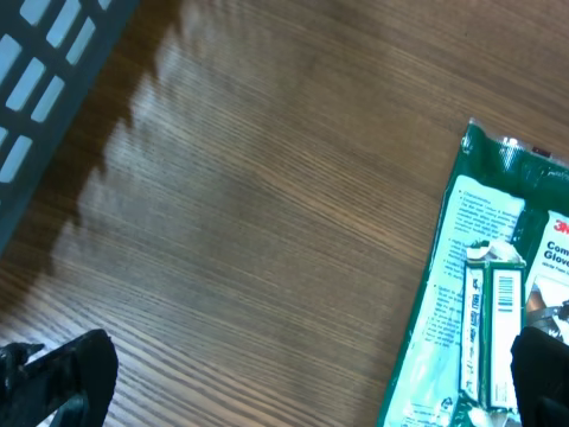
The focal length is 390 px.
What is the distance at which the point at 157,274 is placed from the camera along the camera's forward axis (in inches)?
10.30

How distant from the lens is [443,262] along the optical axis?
254 millimetres

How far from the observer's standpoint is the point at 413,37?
0.278 m

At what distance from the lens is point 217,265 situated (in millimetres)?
263

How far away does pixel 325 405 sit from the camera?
25.8cm

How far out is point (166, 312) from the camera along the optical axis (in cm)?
26.0

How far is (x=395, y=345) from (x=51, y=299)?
0.753 ft

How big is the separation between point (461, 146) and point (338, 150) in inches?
3.58

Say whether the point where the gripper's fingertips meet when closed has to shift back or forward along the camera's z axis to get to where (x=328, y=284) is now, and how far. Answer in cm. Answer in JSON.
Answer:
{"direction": "forward", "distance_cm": 16.9}

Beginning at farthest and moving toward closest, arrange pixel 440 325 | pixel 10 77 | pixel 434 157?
pixel 434 157 → pixel 440 325 → pixel 10 77

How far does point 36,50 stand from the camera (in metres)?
0.186

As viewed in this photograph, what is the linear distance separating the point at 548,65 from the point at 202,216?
0.931 feet

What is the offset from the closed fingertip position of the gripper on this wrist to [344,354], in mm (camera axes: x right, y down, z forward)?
(34, 62, 166)

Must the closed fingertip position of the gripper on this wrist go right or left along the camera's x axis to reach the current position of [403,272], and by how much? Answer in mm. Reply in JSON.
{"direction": "right", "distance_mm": 77}

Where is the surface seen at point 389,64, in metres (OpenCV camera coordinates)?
(0.077, -0.109, 0.276)

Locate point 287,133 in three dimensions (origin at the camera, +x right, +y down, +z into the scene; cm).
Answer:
(0.3, -5.6, 27.0)

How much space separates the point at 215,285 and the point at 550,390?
21.5cm

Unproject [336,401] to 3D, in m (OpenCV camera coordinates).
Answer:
(0.035, 0.128, 0.259)

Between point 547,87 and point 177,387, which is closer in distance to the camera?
point 177,387

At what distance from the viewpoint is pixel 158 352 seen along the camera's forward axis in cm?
25.8

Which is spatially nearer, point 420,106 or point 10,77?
point 10,77

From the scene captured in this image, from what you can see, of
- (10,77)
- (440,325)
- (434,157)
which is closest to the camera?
(10,77)

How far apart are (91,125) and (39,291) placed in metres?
0.113

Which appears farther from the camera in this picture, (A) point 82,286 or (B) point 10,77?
(A) point 82,286

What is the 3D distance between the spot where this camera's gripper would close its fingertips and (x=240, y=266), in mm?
172

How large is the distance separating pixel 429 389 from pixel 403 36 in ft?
0.824

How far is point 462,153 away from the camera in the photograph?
26.8 cm
